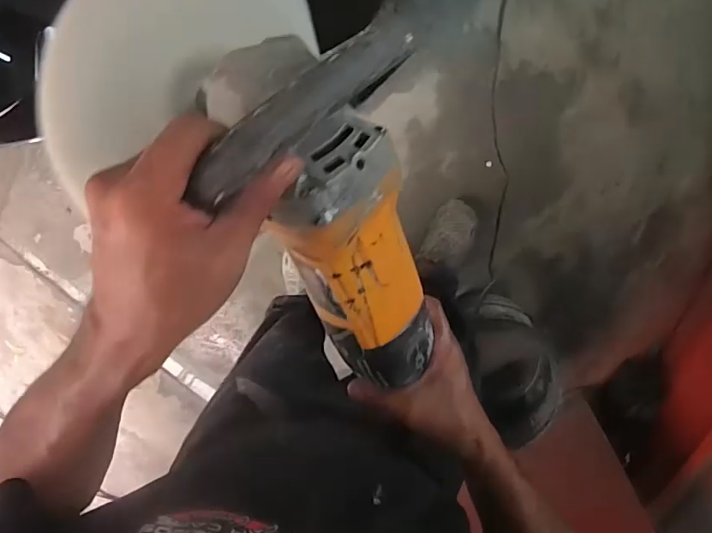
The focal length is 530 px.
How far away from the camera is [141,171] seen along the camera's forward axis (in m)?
0.20

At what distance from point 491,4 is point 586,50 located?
28.0cm

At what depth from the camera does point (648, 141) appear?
1262mm

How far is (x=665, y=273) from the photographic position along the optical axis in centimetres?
138.8

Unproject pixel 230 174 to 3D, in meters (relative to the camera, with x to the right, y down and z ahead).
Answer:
(-0.053, -0.040, 0.220)

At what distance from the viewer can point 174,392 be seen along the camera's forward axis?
1.60 m

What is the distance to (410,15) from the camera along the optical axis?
49.89 inches

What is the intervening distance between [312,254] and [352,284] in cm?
3.9

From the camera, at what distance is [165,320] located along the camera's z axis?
0.23 metres

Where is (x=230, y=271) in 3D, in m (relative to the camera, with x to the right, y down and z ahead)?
(-0.056, 0.003, 0.235)

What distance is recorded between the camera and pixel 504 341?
3.756 ft

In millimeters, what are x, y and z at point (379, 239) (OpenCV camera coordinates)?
(16, -17, 349)

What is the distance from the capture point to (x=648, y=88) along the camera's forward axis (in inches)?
47.82

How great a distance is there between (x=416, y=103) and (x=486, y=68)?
0.20 metres

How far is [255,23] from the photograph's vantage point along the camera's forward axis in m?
0.36

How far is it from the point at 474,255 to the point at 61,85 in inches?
44.62
